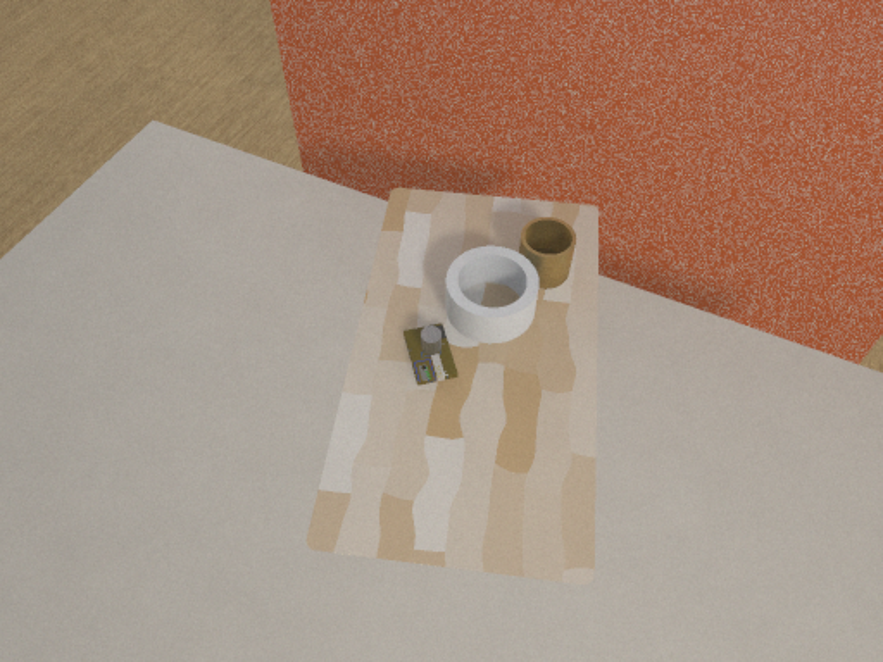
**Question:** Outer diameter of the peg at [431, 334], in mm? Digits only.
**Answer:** 22

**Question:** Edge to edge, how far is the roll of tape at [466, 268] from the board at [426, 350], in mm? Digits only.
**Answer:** 11

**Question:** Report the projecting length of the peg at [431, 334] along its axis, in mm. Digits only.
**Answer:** 23

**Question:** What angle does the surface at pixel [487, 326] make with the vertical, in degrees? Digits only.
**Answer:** 0

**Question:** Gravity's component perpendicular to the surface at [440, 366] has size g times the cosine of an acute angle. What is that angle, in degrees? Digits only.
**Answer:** 1

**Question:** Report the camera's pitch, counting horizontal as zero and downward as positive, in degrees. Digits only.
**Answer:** 54

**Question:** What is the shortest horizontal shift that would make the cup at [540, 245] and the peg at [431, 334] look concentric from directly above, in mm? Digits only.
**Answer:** 178

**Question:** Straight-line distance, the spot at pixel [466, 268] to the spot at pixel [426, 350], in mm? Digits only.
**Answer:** 109

